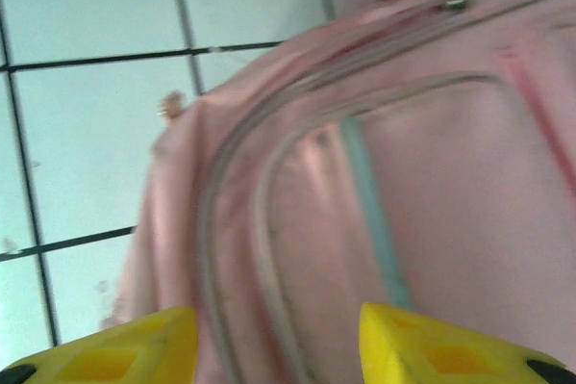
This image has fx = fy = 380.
<question>how far are the fingertips from the bag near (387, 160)? Report lengths in cm. Roughly is fine. Leave out the unit.</question>
<answer>10</answer>
